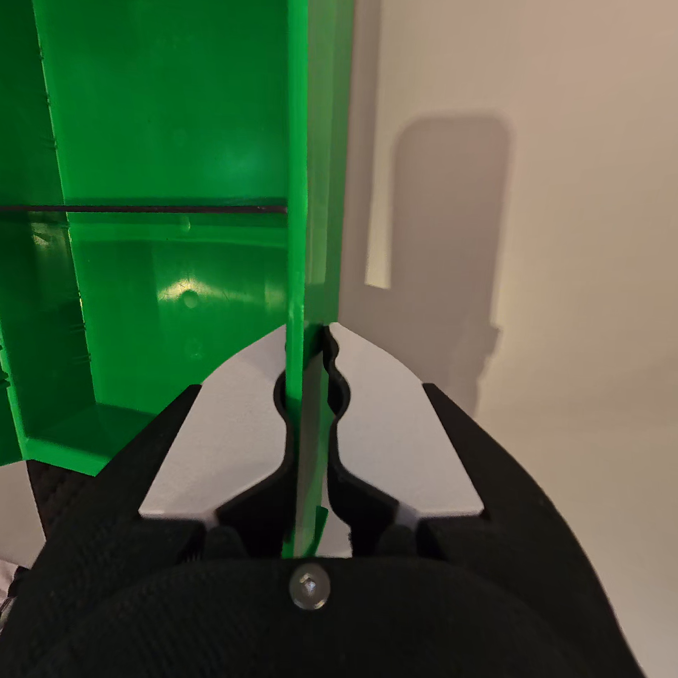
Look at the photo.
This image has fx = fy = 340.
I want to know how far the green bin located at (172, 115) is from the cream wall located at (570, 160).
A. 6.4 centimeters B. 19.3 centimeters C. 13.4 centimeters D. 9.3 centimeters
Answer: B.
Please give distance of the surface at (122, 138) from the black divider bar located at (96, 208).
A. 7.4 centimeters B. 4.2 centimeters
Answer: B.
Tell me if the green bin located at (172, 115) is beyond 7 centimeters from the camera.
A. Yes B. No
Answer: A.
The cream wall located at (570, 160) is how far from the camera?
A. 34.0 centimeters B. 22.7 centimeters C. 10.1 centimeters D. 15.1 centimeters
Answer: D.
